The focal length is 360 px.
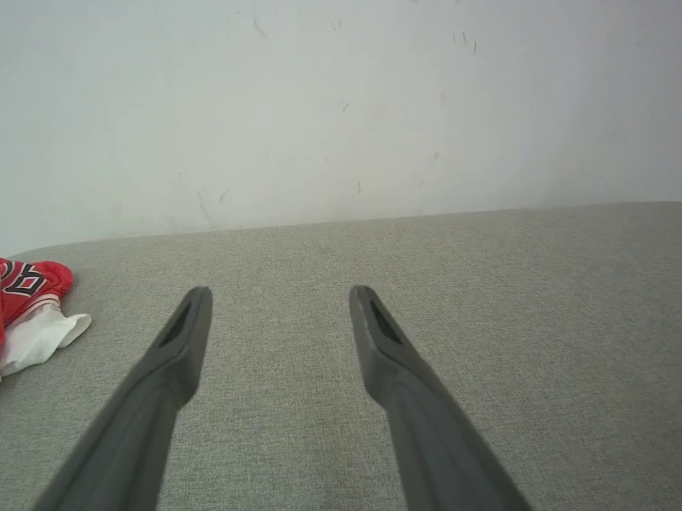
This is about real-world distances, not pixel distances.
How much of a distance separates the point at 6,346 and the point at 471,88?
0.631 m

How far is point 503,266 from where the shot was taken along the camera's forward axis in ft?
1.259

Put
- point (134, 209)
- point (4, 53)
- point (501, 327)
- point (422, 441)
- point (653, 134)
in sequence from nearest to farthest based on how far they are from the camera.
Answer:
point (422, 441) → point (501, 327) → point (4, 53) → point (134, 209) → point (653, 134)

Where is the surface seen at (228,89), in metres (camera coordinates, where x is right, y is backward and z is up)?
(-0.158, -0.481, 0.234)

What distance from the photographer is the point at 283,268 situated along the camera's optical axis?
0.370 m

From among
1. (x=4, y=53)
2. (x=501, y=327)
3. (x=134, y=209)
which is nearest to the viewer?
(x=501, y=327)

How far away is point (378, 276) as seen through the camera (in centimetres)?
36.0

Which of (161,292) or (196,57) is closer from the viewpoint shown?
(161,292)

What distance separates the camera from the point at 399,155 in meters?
0.590

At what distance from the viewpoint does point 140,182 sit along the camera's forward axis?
20.97 inches

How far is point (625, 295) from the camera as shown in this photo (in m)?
0.352

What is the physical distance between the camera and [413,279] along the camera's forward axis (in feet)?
1.174

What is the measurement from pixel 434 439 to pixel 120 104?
57.0 centimetres

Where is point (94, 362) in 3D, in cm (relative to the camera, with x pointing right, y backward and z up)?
(-19.2, -25.9, -8.5)

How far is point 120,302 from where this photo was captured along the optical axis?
31.9cm

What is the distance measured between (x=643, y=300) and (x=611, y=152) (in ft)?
1.386

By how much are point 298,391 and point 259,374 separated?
0.104 ft

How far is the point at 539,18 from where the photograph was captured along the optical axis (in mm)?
507

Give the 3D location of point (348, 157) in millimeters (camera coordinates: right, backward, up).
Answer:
(12, -576, 157)

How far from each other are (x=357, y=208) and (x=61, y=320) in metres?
0.464

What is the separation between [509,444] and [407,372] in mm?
199

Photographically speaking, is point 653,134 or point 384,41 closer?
point 384,41

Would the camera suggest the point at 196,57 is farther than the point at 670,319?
Yes
